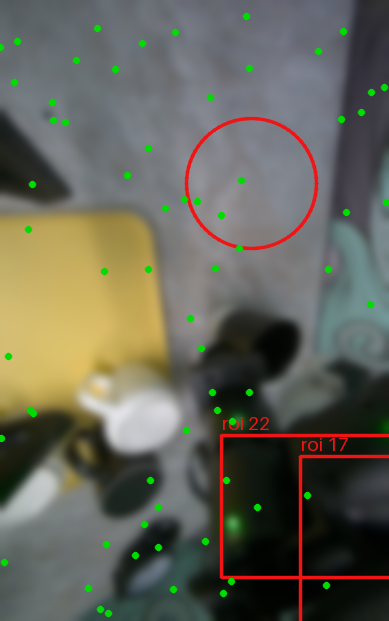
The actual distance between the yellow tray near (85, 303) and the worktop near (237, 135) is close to 30.9 centimetres.
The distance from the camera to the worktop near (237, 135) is 31.3 centimetres.
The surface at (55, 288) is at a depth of 25.8 centimetres.
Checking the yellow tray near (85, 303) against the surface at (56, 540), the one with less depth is the yellow tray near (85, 303).
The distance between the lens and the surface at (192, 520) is 52.0 centimetres.
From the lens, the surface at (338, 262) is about 49.9 centimetres away.
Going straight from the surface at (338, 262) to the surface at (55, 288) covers 53.1 centimetres.
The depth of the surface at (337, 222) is 47.8 centimetres.
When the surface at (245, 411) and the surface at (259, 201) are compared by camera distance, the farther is the surface at (259, 201).
